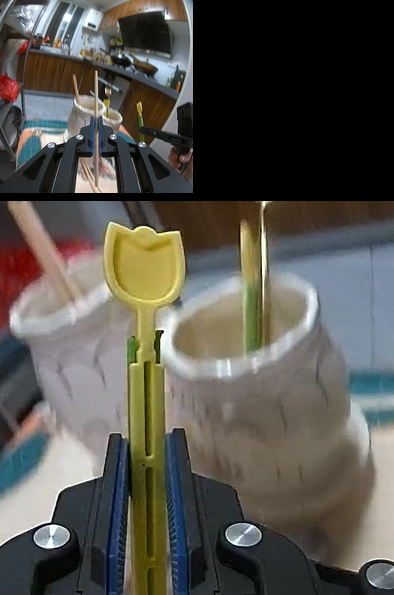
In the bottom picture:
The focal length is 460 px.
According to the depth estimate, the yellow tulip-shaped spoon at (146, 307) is 12 centimeters from the camera.
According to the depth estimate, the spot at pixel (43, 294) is 26 centimeters from the camera.
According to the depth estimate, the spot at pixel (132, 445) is 12 centimeters from the camera.
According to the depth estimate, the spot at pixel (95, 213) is 134 centimeters from the camera.
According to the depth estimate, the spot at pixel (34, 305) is 25 centimeters from the camera.
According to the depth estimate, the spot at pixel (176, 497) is 10 centimeters from the camera.
